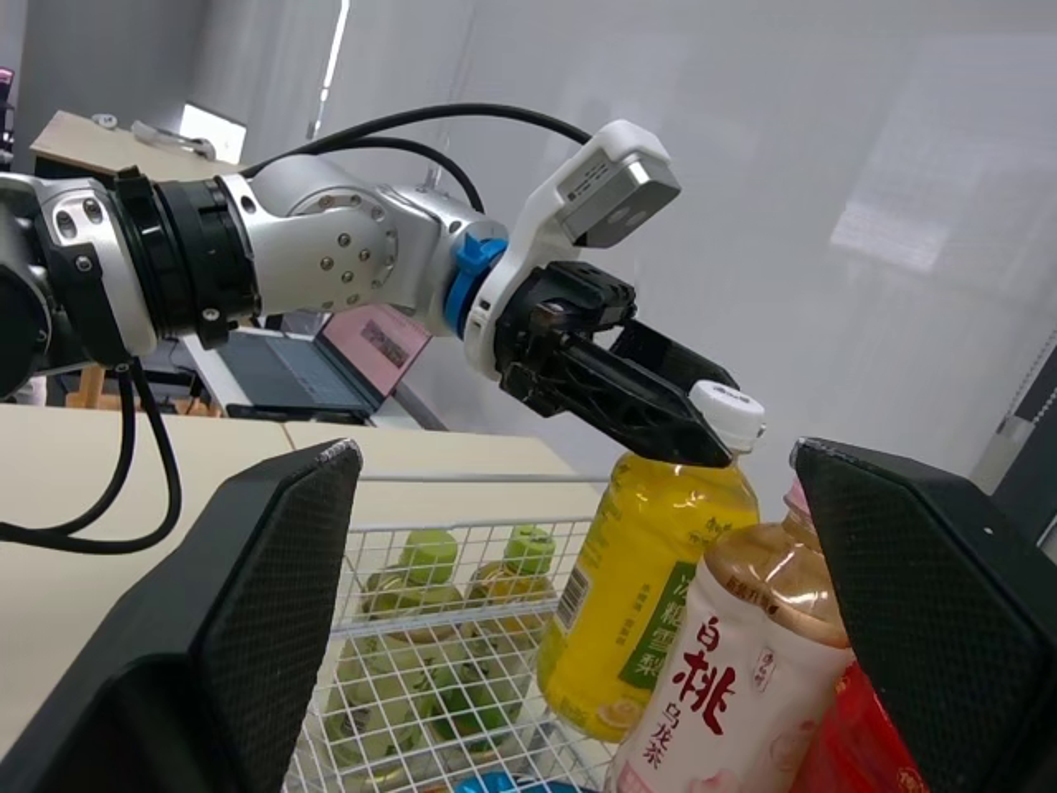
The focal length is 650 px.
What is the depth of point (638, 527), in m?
0.24
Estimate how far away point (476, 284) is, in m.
0.27
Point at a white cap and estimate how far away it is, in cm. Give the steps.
Location: (735, 413)
Edges: (699, 380), (757, 439)
Apparent size = sqrt((757 - 699)^2 + (439 - 380)^2) = 83 px
Physical size ≈ 2.9 cm
Distance = focal length * physical size / apparent size = 650 * 2.9 / 83 = 22.7 cm
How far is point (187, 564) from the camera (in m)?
0.06
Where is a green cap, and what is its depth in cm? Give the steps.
Location: (431, 549)
Edges: (400, 556), (456, 556)
Apparent size = 456 - 400 = 56 px
Physical size ≈ 3.1 cm
Distance = focal length * physical size / apparent size = 650 * 3.1 / 56 = 36.0 cm
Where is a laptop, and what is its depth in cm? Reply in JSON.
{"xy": [336, 375], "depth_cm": 116.5}
